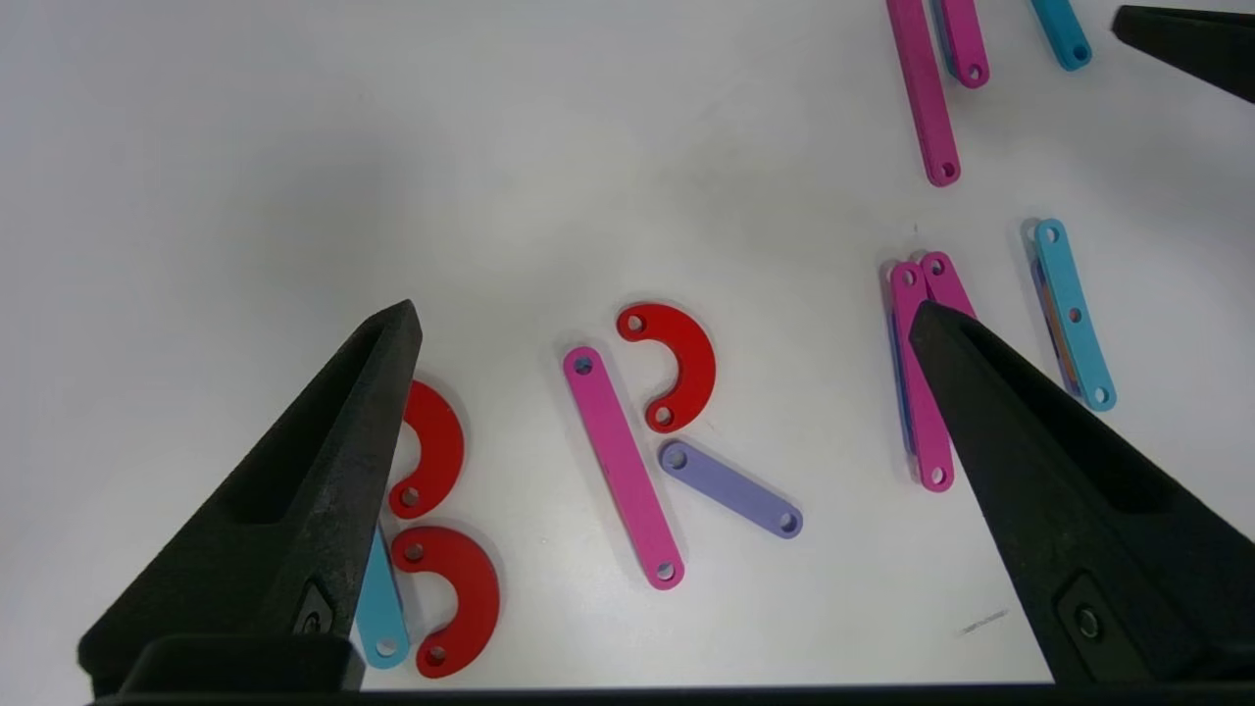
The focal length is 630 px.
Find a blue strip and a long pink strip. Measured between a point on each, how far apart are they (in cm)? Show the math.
Blue strip: pixel (1056, 261), depth: about 37.7 cm
Long pink strip: pixel (934, 464), depth: about 35.2 cm
Gap in the image plane: about 14.5 cm
Depth gap = 37.7 - 35.2 = 2.5 cm
Total distance = sqrt(gap in the image plane^2 + depth gap^2) = sqrt(14.5^2 + 2.5^2) = 14.7 cm
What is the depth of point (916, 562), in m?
0.358
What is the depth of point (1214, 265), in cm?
40.9
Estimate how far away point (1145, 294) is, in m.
0.398
